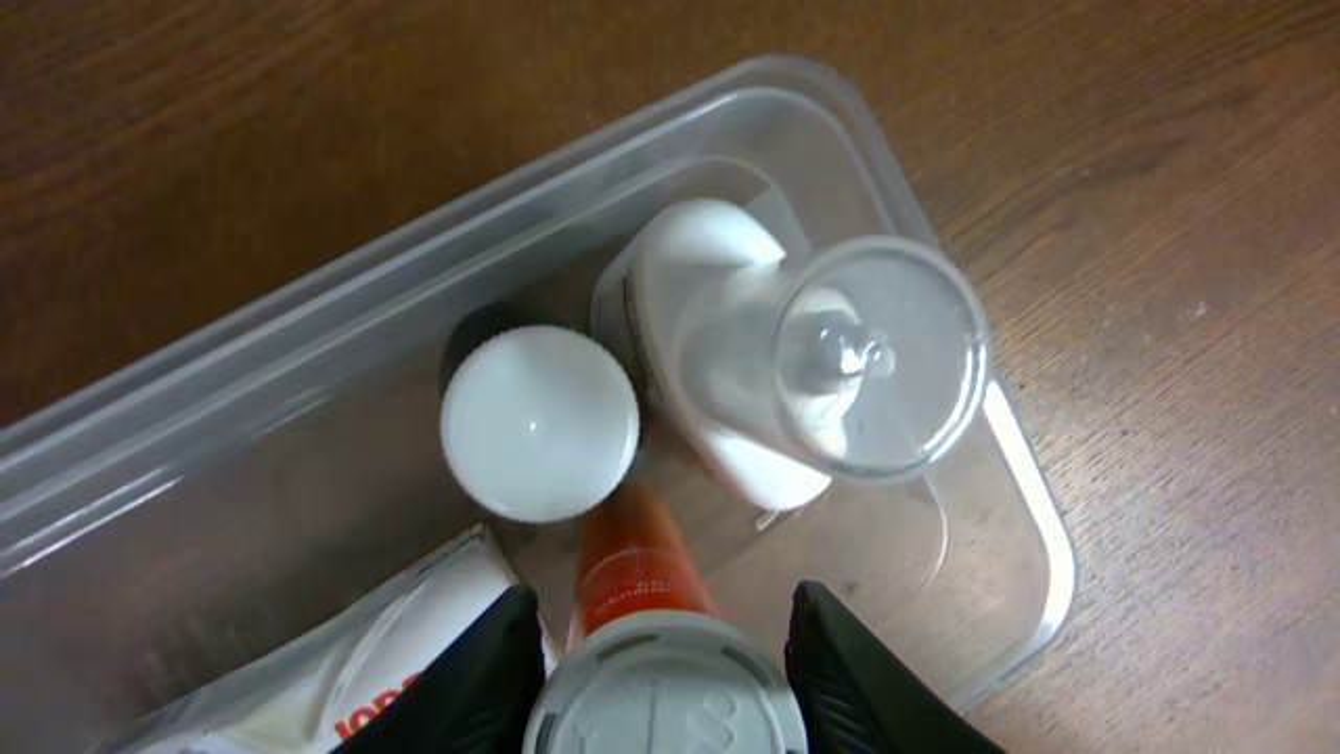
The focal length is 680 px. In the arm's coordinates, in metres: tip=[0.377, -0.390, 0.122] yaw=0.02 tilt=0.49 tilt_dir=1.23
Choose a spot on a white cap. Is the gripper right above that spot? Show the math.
White cap: at (537, 401)
Where the gripper would land: (664, 618)
Offset right in the picture ≈ -0.018 m
Offset up in the picture ≈ 0.030 m
Picture right, in the arm's axes = (cos(yaw), sin(yaw)) = (cos(0.02), sin(0.02)) = (1.000, 0.020)
Picture up, in the arm's axes = (-sin(yaw), cos(yaw)) = (-0.020, 1.000)
Move = offset right * picture right + offset up * picture up = -0.018 * (1.000, 0.020) + 0.030 * (-0.020, 1.000) = (-0.019, 0.030) m
New position = tip + move = (0.377, -0.390) + (-0.019, 0.030) = (0.358, -0.360) m
Length of the move = sqrt((-0.019)^2 + 0.030^2) = 0.036 m
Lined up (within 0.02 m)? 0.036 >= 0.02, so no
